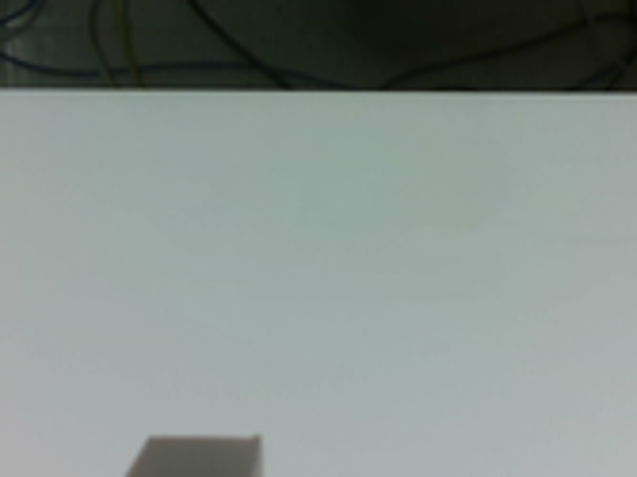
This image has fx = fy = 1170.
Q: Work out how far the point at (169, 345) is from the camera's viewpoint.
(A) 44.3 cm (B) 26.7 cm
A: A
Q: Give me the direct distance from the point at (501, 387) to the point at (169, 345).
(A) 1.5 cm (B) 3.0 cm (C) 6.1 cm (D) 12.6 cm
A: D
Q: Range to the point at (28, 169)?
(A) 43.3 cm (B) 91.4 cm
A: A
